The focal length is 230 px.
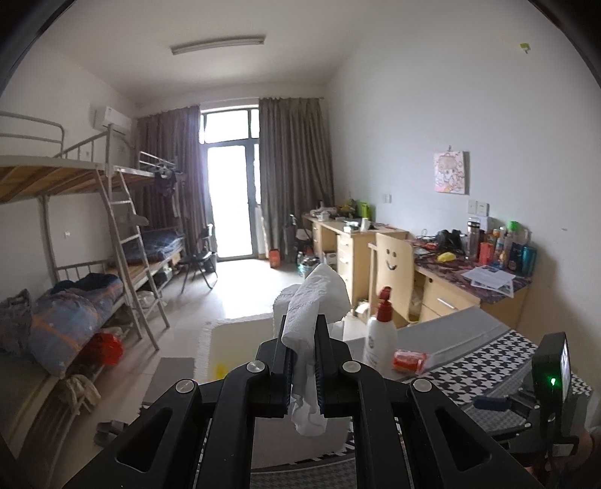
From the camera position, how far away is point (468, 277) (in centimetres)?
83.4

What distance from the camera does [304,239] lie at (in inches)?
125.83

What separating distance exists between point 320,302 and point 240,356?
0.872 feet

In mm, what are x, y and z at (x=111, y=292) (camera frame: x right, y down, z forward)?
(-1393, 220, 1256)

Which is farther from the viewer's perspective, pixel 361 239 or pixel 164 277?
pixel 164 277

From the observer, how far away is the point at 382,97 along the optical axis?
6.064 ft

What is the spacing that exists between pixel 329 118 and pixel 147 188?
325.9 centimetres

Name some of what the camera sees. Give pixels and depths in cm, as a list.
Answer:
- white tissue (314, 301): 11.1 cm
- chair (394, 271): 120.8 cm
- white foam box (240, 339): 32.7 cm

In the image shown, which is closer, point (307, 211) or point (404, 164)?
point (404, 164)

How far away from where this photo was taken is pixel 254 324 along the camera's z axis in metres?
0.334

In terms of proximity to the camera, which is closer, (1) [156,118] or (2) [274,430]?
(2) [274,430]

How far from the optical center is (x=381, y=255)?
1.333 metres

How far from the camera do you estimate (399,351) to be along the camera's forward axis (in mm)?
444

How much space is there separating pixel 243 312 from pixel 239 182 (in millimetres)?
2345

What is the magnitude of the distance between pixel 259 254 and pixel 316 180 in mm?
1568

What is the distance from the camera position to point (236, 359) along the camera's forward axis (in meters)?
0.321

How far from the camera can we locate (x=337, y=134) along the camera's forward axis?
3.173m

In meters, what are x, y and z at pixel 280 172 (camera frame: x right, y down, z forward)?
(-0.357, -1.429, 3.508)
